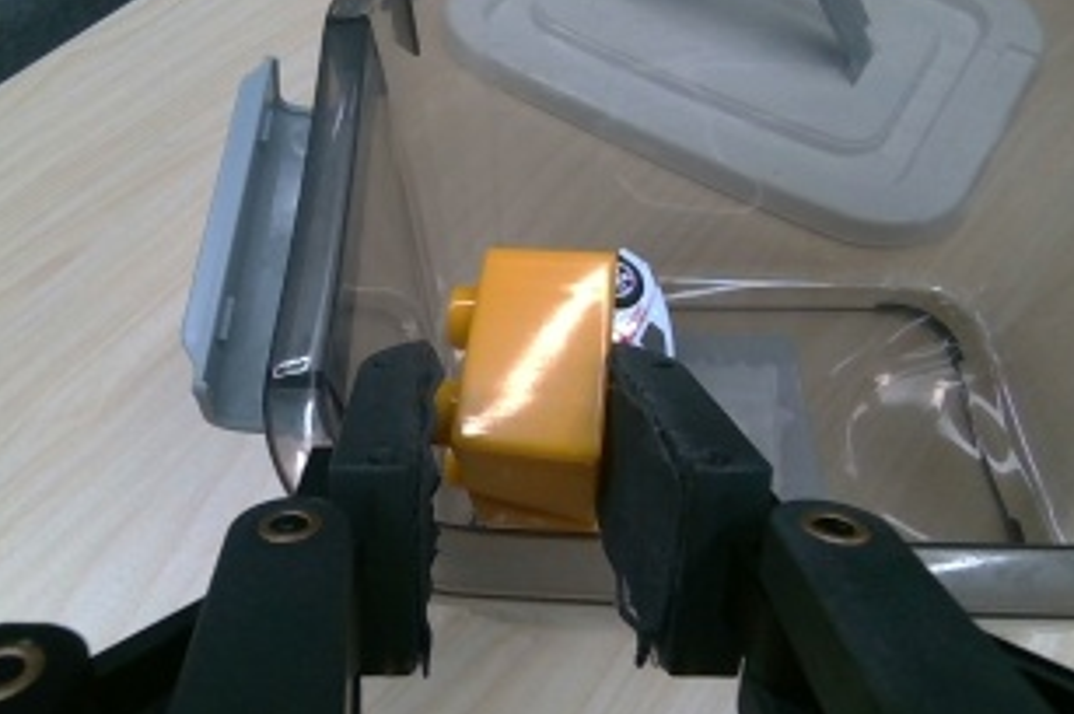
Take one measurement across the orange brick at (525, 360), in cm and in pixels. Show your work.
Real size ≈ 4.1 cm
Edges: (511, 516), (535, 251)
Size in the image = √((535 - 511)² + (516 - 251)²) = 266 px
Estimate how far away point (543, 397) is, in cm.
10.0
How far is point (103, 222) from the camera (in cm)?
31.8
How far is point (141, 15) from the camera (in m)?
0.383
